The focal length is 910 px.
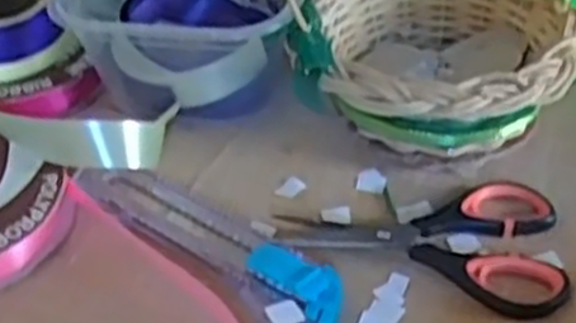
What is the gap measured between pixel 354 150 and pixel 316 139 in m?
0.020

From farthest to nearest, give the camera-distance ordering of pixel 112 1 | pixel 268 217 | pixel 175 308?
pixel 112 1 → pixel 268 217 → pixel 175 308

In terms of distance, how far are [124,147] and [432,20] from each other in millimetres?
178

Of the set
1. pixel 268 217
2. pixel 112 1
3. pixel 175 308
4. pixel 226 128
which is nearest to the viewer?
pixel 175 308

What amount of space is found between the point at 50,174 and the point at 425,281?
16.4 centimetres

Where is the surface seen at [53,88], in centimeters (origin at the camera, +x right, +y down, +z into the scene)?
(-11.5, -3.6, 45.4)

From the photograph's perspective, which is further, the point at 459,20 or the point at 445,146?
the point at 459,20

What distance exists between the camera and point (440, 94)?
0.372m

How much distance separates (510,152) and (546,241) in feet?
0.177

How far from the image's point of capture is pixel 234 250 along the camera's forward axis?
0.377m

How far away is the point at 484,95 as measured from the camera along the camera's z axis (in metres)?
0.371

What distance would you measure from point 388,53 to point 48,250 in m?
0.187

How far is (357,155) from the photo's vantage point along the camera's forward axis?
42.4 cm

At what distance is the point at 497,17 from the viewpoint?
0.454 metres

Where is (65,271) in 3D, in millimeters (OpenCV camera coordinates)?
(-91, 45, 377)

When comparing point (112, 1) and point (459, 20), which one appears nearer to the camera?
point (459, 20)

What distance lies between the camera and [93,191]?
0.410 meters

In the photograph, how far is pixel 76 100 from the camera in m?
0.466

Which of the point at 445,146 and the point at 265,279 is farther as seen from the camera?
the point at 445,146

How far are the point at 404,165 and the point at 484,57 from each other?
0.237 ft

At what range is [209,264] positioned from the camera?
0.371m

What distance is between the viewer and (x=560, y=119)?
42.8cm

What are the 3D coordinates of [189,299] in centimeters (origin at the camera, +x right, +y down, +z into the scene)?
(-3.8, 5.3, 35.5)
